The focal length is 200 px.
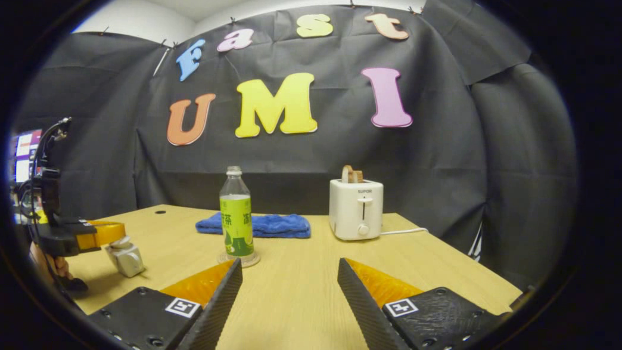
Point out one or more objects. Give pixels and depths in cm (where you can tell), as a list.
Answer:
- white toaster (355, 210): 45.5 cm
- small silver teapot (129, 262)
- folded blue towel (266, 225): 52.4 cm

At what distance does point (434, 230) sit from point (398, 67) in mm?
795

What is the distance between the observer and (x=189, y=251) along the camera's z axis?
0.348 m

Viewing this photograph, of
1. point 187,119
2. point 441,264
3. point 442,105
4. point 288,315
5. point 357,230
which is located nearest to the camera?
point 288,315

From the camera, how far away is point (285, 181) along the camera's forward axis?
72.8cm

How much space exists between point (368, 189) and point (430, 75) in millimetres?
712

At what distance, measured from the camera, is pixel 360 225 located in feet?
1.490

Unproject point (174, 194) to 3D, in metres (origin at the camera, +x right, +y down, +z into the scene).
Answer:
(-0.707, 0.115, 0.808)

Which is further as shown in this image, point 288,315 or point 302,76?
point 302,76

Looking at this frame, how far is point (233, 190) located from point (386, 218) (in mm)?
551

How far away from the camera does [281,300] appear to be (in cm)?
22.3

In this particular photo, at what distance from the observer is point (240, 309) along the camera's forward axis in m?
0.189

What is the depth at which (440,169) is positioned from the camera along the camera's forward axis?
631mm

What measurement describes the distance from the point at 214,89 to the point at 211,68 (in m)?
0.205

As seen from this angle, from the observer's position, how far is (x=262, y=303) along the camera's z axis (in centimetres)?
21.2

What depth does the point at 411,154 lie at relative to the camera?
2.147ft

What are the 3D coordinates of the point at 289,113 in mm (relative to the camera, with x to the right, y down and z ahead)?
(-84, -282, 733)

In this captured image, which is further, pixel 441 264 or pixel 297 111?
pixel 297 111
